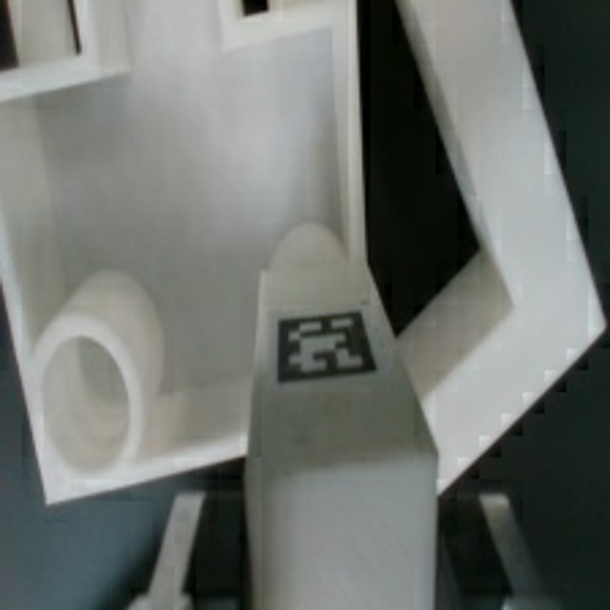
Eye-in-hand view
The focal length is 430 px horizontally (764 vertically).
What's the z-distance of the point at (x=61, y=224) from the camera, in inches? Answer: 6.0 inches
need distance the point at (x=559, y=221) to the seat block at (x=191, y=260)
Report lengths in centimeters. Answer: 11.8 centimeters
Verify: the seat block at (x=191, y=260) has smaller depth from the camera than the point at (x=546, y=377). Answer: no
